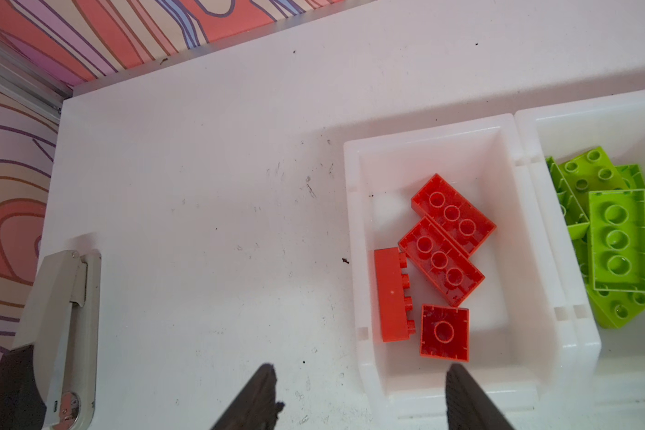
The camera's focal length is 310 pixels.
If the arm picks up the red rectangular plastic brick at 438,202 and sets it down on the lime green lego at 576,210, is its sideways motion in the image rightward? Yes.
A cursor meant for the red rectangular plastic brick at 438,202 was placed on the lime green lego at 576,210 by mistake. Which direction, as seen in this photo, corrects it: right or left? Left.
